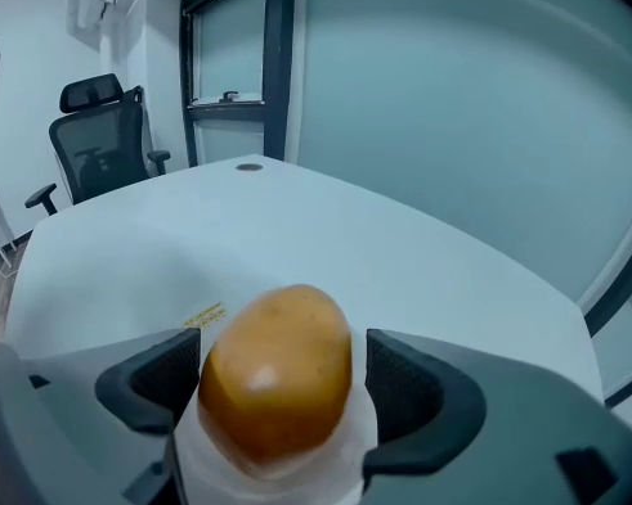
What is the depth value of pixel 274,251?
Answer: Depth: 23.9 centimeters.
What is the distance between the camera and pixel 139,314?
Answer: The depth is 13.9 centimeters.
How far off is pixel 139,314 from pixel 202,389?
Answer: That's roughly 14.5 centimeters.
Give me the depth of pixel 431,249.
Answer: Looks like 29.5 centimeters.
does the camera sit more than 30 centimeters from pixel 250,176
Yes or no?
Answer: Yes.
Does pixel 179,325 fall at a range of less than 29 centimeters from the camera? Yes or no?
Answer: Yes.
